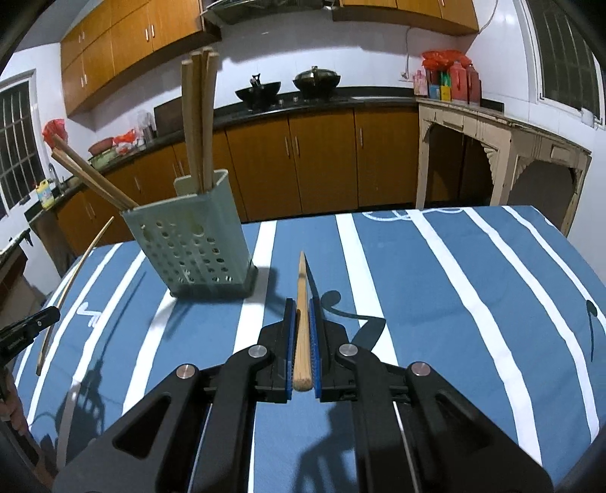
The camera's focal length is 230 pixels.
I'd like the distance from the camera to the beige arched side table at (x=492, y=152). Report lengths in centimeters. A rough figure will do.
58 centimeters
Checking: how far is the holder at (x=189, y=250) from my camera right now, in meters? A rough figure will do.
0.24 meters
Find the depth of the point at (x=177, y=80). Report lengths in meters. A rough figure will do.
1.41 meters
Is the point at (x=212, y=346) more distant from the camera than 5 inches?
yes
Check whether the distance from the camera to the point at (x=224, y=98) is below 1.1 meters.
no
